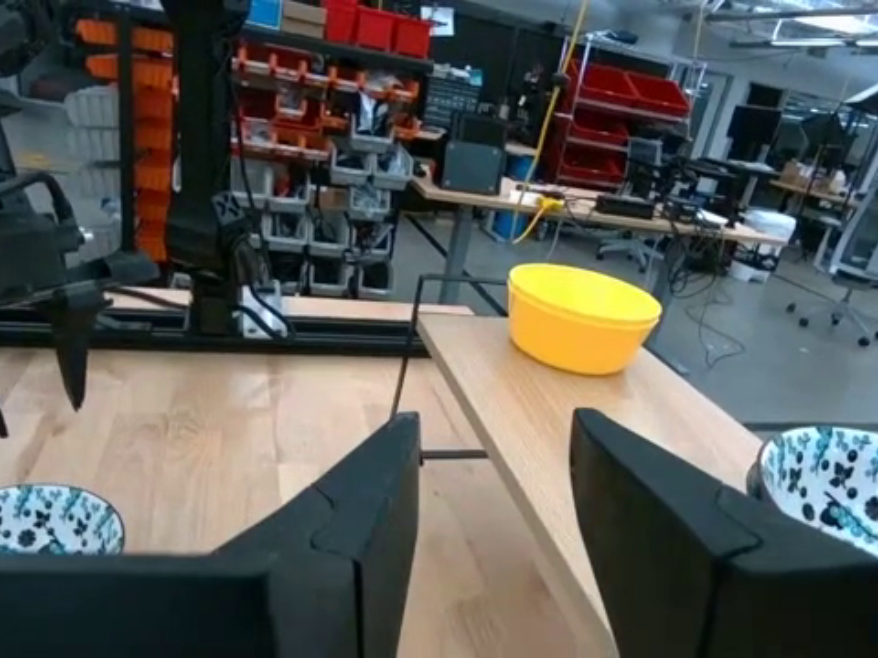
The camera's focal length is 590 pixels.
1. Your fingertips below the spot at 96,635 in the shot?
No
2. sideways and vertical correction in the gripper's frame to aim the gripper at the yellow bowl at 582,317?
Right by 9.4cm, down by 7.9cm
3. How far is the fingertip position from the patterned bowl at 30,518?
About 37.9cm
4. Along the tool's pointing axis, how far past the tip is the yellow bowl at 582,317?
About 29.3cm
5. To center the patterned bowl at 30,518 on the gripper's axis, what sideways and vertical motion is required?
Left by 26.5cm, down by 18.1cm
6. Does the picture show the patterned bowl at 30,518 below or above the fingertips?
Below
